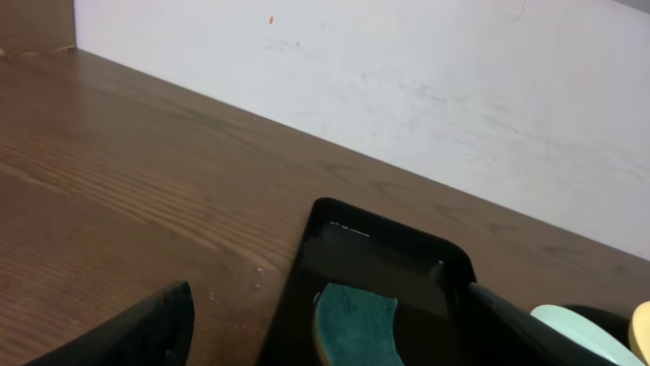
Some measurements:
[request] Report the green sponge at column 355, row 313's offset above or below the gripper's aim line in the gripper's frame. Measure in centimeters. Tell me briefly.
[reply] It's 14.4 centimeters down.
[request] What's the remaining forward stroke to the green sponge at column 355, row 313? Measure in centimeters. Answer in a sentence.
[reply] Projected onto the approach axis, the distance from the fingertips to the green sponge at column 355, row 313 comes to 12.6 centimeters.
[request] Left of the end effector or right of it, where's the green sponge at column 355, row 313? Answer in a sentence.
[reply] Aligning the TCP with the green sponge at column 355, row 313 requires a shift to the right.
